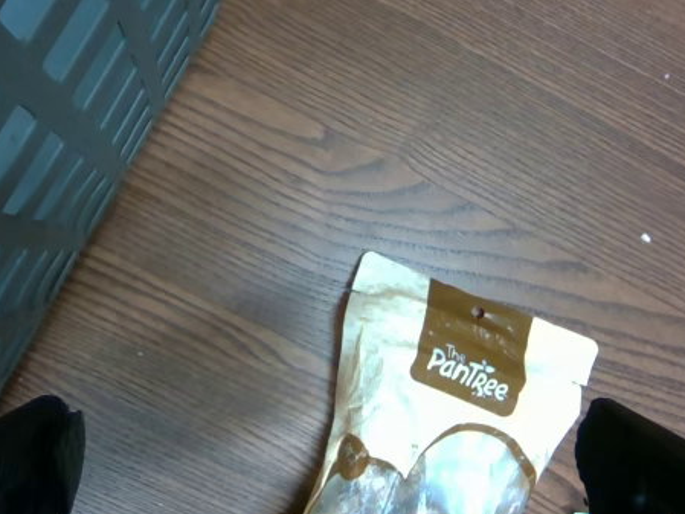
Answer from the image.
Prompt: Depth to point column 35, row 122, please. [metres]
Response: Approx. 0.134 m.

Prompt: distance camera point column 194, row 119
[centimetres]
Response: Approx. 28.4 cm.

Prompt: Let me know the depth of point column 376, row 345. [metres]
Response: Approx. 0.279 m.

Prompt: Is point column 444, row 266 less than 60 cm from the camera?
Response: Yep.

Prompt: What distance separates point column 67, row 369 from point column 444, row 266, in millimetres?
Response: Approx. 225 mm.

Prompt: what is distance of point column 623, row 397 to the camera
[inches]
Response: Approx. 12.7 in.

